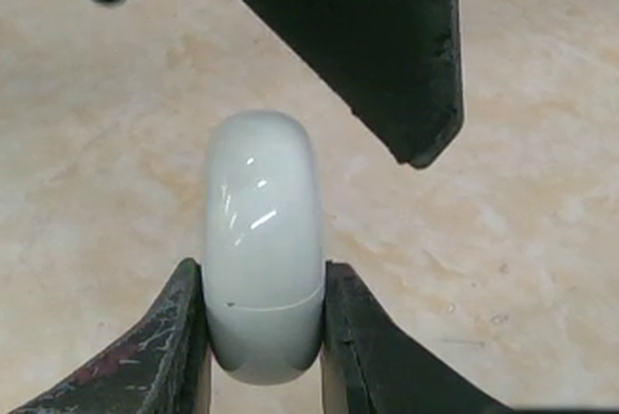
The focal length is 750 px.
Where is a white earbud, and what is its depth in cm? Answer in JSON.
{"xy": [263, 264], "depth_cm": 11.5}
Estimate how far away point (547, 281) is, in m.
0.409
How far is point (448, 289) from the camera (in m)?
0.397
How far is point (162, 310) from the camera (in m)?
0.116
